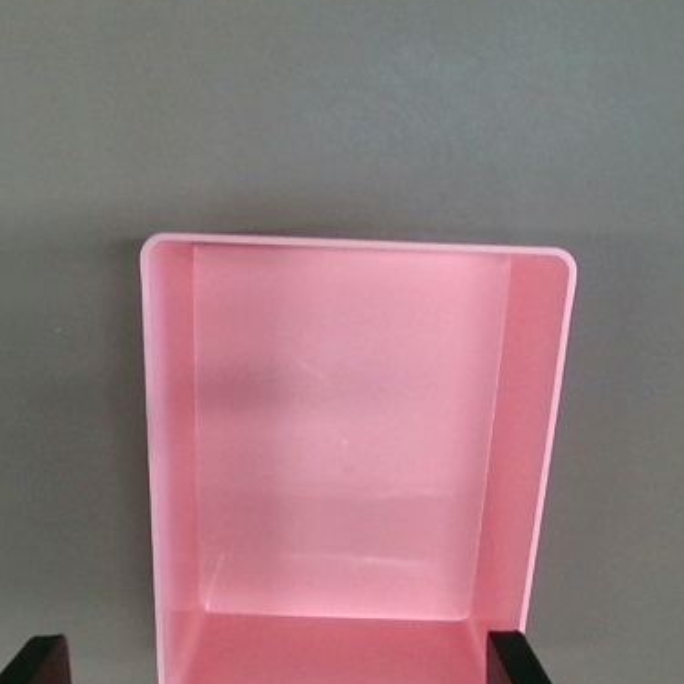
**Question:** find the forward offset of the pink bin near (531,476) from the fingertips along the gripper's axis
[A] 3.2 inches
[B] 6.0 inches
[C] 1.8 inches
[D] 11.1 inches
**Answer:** D

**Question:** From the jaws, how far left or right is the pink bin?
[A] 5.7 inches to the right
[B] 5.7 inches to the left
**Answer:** A

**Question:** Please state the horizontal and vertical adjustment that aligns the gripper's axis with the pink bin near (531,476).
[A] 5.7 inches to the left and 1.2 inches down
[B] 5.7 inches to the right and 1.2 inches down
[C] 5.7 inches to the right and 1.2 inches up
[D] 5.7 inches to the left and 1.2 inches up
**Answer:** B

